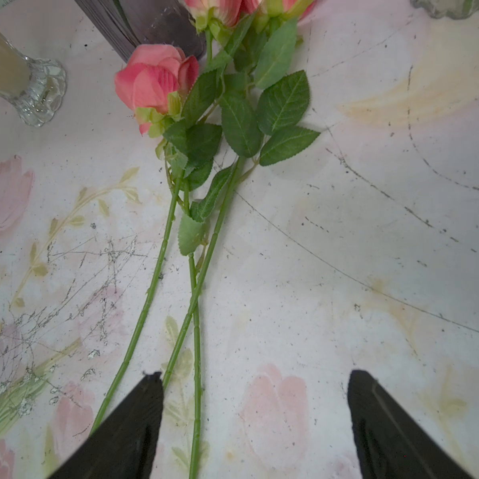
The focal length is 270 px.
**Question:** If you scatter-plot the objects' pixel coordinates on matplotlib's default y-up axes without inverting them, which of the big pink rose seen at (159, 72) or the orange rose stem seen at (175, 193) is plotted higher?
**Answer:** the orange rose stem

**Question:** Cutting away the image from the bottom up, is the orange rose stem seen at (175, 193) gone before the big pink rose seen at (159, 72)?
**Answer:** yes

